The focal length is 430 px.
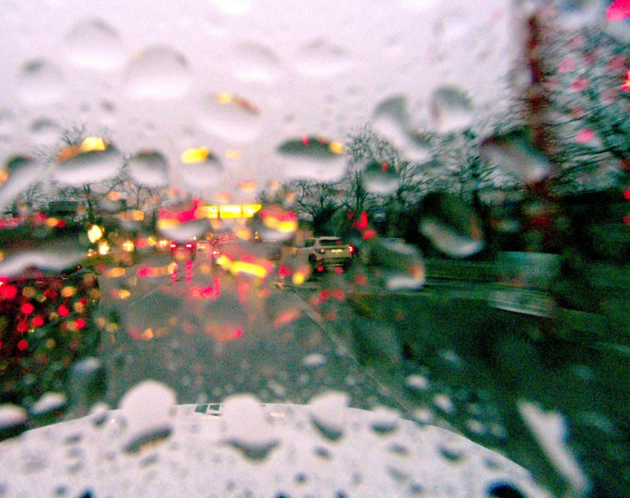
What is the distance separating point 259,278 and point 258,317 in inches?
256

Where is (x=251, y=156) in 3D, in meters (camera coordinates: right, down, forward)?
(-10.88, -15.25, 70.88)

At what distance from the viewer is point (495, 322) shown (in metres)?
6.88

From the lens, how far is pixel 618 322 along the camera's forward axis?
8169 millimetres

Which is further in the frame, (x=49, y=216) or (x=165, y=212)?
(x=165, y=212)

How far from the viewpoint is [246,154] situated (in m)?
70.7

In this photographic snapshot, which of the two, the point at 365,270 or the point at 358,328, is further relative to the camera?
the point at 365,270

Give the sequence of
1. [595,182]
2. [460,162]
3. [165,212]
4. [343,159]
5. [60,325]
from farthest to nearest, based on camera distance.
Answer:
[165,212], [343,159], [460,162], [595,182], [60,325]

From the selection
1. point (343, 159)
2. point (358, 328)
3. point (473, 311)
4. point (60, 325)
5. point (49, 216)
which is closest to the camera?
point (60, 325)

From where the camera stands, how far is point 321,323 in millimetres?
8046

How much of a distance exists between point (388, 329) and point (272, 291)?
6617 cm

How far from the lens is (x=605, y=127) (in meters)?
23.0

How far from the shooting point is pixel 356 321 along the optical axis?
8.39m

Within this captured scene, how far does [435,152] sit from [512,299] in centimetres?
2144

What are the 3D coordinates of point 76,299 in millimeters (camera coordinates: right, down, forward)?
(-4299, 898, 7098)

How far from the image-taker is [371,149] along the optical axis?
40.8 meters

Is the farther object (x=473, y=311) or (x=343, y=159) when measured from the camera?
(x=343, y=159)

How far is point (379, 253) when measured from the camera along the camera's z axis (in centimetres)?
2228

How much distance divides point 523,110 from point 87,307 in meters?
7.66

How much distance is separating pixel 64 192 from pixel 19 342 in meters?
27.6

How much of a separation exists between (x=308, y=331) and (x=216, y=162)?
218 feet

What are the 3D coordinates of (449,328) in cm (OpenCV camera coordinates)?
(205, 124, 760)

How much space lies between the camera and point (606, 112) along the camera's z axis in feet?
73.8
